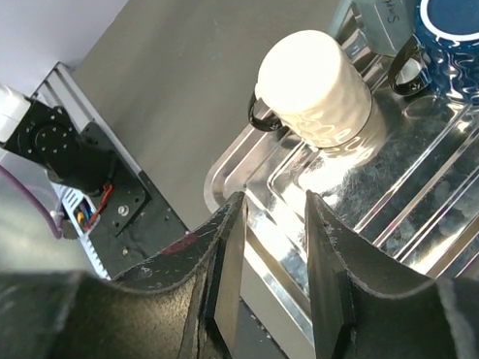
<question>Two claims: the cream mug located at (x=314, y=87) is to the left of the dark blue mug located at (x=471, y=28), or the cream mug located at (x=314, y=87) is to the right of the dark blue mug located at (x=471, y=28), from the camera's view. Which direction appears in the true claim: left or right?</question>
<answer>left</answer>
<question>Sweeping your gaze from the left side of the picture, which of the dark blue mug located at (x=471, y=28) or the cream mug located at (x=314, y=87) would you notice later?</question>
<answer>the dark blue mug</answer>
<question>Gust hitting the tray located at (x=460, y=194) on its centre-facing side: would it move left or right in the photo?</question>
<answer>right</answer>
